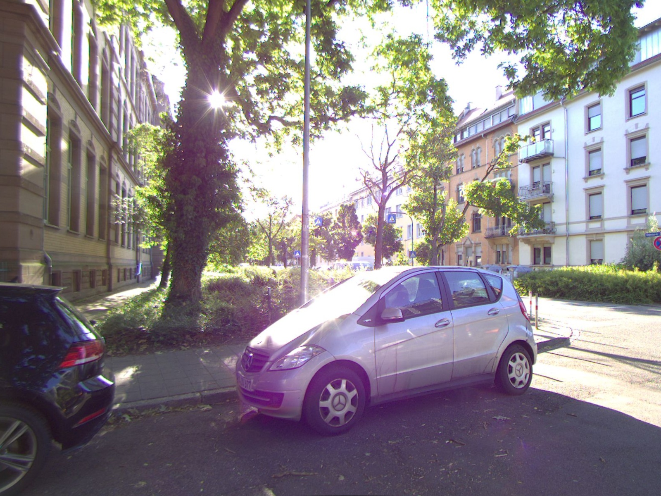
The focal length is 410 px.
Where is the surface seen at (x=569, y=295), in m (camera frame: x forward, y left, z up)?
(19.34, -11.73, -2.24)

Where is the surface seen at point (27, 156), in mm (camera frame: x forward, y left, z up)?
(9623, 6872, 1986)

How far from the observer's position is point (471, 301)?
15.8ft

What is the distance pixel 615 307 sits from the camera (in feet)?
44.4

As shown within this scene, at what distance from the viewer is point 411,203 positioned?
31.9 metres

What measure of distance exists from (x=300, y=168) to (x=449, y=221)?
26.3 metres

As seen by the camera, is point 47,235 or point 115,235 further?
point 115,235

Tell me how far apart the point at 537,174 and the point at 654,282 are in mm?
20001

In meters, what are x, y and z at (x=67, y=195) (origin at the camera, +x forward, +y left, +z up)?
(14.12, 8.81, 1.70)

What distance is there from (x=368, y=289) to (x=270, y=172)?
55.1ft

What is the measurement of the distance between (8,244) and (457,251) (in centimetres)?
4567

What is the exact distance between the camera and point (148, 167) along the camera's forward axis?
1855 centimetres

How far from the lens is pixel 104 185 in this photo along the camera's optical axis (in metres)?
18.8

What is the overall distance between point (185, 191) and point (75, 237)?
745 centimetres

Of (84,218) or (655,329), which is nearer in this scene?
(655,329)

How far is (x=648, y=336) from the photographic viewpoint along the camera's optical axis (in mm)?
8402

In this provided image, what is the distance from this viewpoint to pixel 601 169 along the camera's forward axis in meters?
29.2

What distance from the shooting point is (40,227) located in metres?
10.8

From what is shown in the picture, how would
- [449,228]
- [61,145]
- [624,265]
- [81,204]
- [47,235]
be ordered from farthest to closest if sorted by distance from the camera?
[449,228] → [624,265] → [81,204] → [61,145] → [47,235]

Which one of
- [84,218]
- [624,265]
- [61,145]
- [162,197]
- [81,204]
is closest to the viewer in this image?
[162,197]

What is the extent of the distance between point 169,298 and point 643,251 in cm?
2172

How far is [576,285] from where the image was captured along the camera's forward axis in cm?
1918
